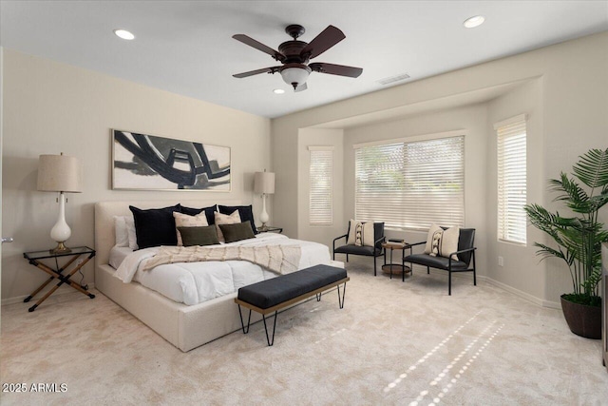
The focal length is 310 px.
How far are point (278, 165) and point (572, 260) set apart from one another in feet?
15.5

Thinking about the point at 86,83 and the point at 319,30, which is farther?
the point at 86,83

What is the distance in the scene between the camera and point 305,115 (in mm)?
5812

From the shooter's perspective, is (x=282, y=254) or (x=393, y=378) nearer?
(x=393, y=378)

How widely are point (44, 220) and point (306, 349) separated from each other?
11.5ft

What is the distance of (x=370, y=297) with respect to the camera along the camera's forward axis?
3844 mm

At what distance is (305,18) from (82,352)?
346 cm

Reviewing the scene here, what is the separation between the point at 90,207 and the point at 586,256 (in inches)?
221

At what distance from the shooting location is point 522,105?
3.77m

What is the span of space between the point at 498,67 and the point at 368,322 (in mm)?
3369

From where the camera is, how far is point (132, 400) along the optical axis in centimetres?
194

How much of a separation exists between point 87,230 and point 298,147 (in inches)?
143

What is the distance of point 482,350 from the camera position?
254 centimetres

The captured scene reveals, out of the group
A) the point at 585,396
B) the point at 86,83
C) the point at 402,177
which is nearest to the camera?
the point at 585,396

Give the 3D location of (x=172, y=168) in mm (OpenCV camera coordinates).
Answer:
(-2065, -537, 4805)

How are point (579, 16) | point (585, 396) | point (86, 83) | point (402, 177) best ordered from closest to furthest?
point (585, 396), point (579, 16), point (86, 83), point (402, 177)

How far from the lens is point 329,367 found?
2.30m

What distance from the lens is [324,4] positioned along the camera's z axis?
8.68ft

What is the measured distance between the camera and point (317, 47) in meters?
2.66

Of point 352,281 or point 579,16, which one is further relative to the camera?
point 352,281

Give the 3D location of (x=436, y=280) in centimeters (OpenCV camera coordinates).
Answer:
(197, 116, 455)

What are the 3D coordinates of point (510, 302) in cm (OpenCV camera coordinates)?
(246, 119, 364)

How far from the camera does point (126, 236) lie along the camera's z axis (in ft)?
13.2
